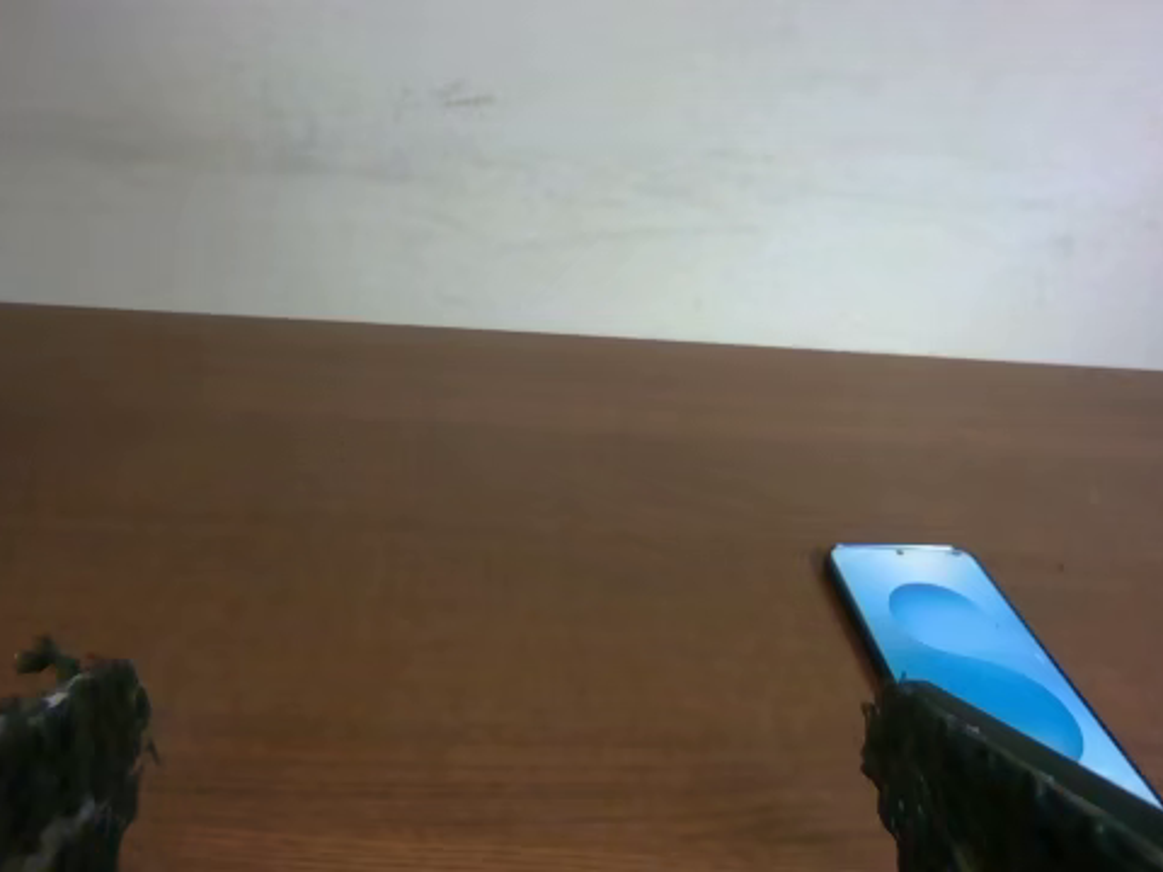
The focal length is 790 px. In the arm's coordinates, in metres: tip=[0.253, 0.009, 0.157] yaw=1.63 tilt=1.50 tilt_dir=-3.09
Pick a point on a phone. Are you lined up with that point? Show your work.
Phone: pixel (948, 638)
Going straight down, the gripper lands: below the image
Error right in the image ≈ 0.197 m
Error up in the image ≈ 0.190 m
Image right, in the arm's axes = (cos(yaw), sin(yaw)) = (cos(1.63), sin(1.63)) = (-0.059, 0.998)
Image up, in the arm's axes = (-sin(yaw), cos(yaw)) = (-0.998, -0.059)
Move = error right × image right + error up × image up = 0.197 × (-0.059, 0.998) + 0.190 × (-0.998, -0.059) = (-0.201, 0.185) m
New position = tip + move = (0.253, 0.009) + (-0.201, 0.185) = (0.052, 0.194) m
Distance to move = √((-0.201)² + 0.185²) = 0.273 m
Lined up (within 0.02 m)? 0.273 ≥ 0.02, so no
